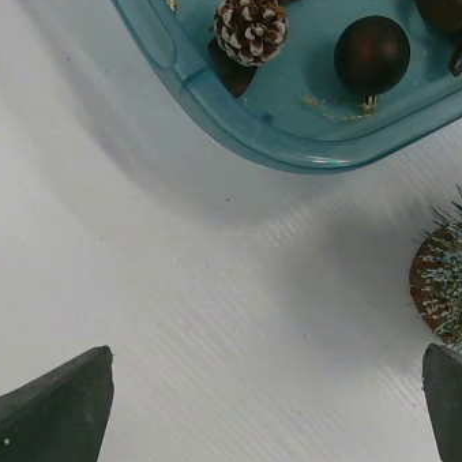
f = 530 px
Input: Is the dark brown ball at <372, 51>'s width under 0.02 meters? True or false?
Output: False
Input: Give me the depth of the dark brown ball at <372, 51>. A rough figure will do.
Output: 32 centimeters
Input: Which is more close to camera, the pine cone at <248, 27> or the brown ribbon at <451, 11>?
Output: The pine cone
